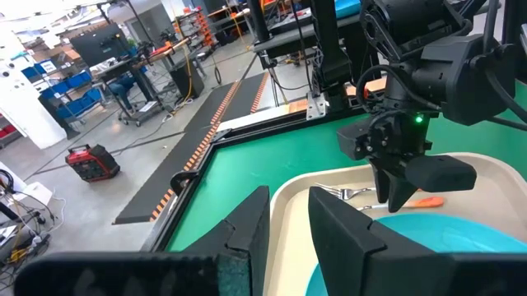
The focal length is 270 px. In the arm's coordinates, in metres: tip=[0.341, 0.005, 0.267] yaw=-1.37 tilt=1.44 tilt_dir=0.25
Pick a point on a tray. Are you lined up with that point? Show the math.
Tray: pixel (491, 205)
Where the gripper would land if it went straight down: below the picture
Error right in the picture ≈ 0.240 m
Error up in the picture ≈ 0.216 m
Picture right, in the arm's axes = (cos(yaw), sin(yaw)) = (cos(-1.37), sin(-1.37)) = (0.199, -0.980)
Picture up, in the arm's axes = (-sin(yaw), cos(yaw)) = (0.980, 0.199)
Move = error right × picture right + error up × picture up = 0.240 × (0.199, -0.980) + 0.216 × (0.980, 0.199) = (0.259, -0.192) m
Target = tip + move = (0.341, 0.005) + (0.259, -0.192) = (0.600, -0.187) m
Length of the move = √(0.259² + (-0.192)²) = 0.322 m
Lined up (within 0.02 m)? 0.322 ≥ 0.02, so no
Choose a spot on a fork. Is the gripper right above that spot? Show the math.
Fork: pixel (348, 192)
Where the gripper would land if it went straight down: below the picture
Error right in the picture ≈ 0.059 m
Error up in the picture ≈ 0.319 m
Picture right, in the arm's axes = (cos(yaw), sin(yaw)) = (cos(-1.37), sin(-1.37)) = (0.199, -0.980)
Picture up, in the arm's axes = (-sin(yaw), cos(yaw)) = (0.980, 0.199)
Move = error right × picture right + error up × picture up = 0.059 × (0.199, -0.980) + 0.319 × (0.980, 0.199) = (0.324, 0.006) m
Target = tip + move = (0.341, 0.005) + (0.324, 0.006) = (0.665, 0.011) m
Length of the move = √(0.324² + 0.006²) = 0.324 m
Lined up (within 0.02 m)? 0.324 ≥ 0.02, so no
